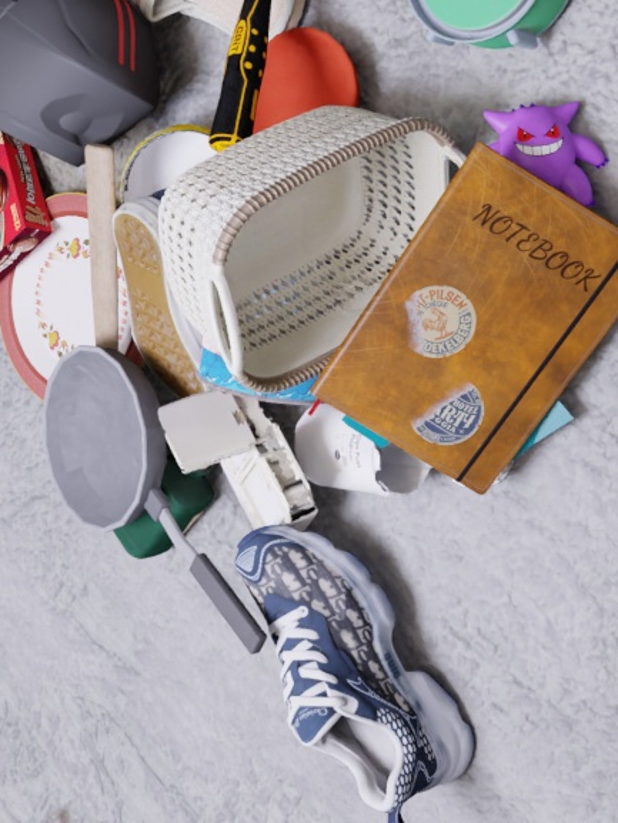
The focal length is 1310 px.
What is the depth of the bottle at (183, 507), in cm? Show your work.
Opposite edges: (204, 470), (137, 558)
Real size across the line of sight ≈ 10.7 cm
Size in the image = sqrt((204 - 137)^2 + (558 - 470)^2) = 111 px
Distance = focal length * real size / size in the image = 1310 * 10.7 / 111 = 126.3 cm
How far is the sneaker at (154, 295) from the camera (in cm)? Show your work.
Opposite edges: (134, 199), (180, 396)
Real size across the line of sight ≈ 18.6 cm
Size in the image = sqrt((180 - 134)^2 + (396 - 199)^2) = 202 px
Distance = focal length * real size / size in the image = 1310 * 18.6 / 202 = 120.6 cm
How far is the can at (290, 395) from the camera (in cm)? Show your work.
Opposite edges: (196, 365), (312, 391)
Real size across the line of sight ≈ 10.3 cm
Size in the image = sqrt((312 - 196)^2 + (391 - 365)^2) = 119 px
Distance = focal length * real size / size in the image = 1310 * 10.3 / 119 = 113.4 cm
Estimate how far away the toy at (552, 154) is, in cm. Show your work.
Opposite edges: (483, 114), (589, 181)
Real size across the line of sight ≈ 9.7 cm
Size in the image = sqrt((589 - 483)^2 + (181 - 114)^2) = 125 px
Distance = focal length * real size / size in the image = 1310 * 9.7 / 125 = 101.7 cm
